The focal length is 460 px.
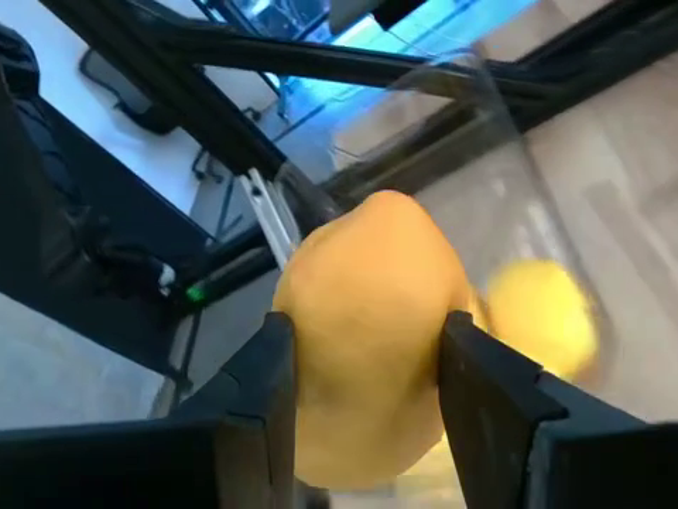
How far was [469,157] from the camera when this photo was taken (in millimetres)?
398

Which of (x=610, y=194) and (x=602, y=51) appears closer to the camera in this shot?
(x=610, y=194)

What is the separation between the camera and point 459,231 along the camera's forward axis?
35.9cm

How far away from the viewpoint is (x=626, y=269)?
0.26 m

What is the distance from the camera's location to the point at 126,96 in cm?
324.1

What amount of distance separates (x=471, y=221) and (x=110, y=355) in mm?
2075

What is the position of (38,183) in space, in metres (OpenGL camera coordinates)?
(-0.336, 0.080, -0.509)

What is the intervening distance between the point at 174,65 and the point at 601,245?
0.32m

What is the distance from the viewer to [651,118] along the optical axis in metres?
0.31

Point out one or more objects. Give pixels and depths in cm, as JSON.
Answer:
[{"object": "orange-yellow fruit", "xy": [369, 332], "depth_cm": 9.7}]

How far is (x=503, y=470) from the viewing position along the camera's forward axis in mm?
71

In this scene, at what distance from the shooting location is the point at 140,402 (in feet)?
6.72

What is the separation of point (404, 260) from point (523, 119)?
320mm

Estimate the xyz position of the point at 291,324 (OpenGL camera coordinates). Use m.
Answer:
(-0.010, -0.015, -0.099)

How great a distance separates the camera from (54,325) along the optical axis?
187.6 centimetres

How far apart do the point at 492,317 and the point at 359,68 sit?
0.21m

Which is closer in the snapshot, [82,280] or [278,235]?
[278,235]
